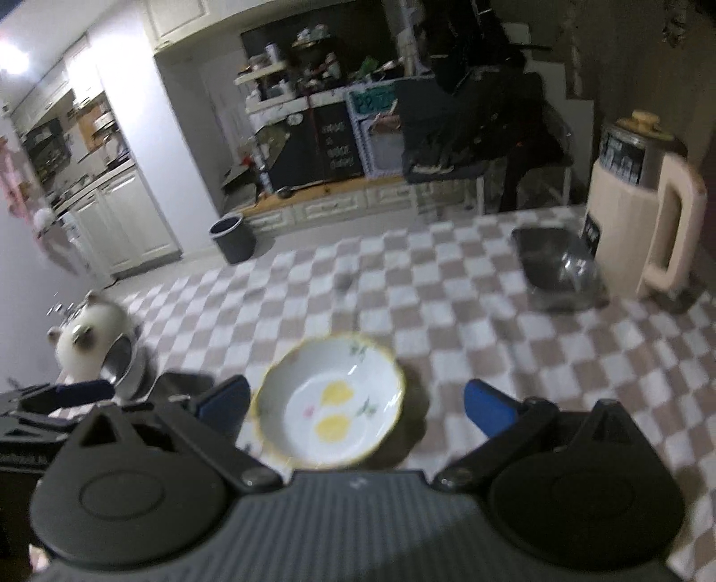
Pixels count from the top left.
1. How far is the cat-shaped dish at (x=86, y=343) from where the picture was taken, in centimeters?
42.6 centimeters
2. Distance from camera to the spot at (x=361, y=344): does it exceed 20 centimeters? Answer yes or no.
Yes
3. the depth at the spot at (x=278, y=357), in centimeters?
42.0 centimeters
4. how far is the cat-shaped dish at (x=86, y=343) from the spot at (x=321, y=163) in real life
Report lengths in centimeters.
177.0 centimeters
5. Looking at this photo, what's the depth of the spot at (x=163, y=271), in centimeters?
230.2 centimeters
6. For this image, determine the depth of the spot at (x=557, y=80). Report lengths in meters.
1.346 meters
